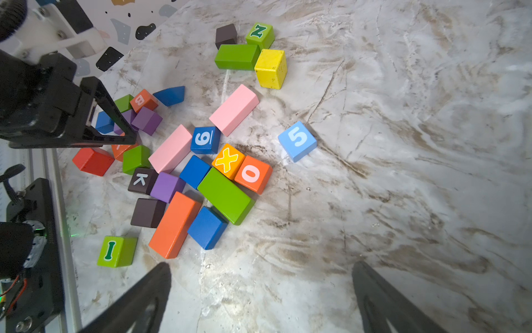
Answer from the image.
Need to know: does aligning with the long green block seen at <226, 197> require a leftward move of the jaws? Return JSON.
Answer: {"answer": true}
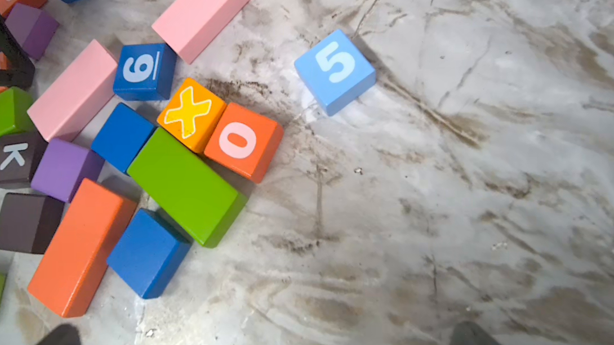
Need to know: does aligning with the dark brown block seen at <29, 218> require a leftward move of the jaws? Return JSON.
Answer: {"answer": true}
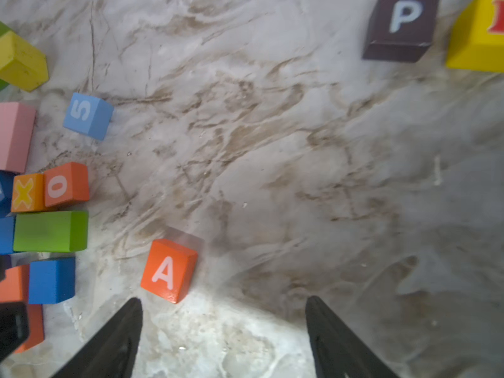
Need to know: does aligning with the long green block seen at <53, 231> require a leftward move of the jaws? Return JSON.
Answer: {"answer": true}
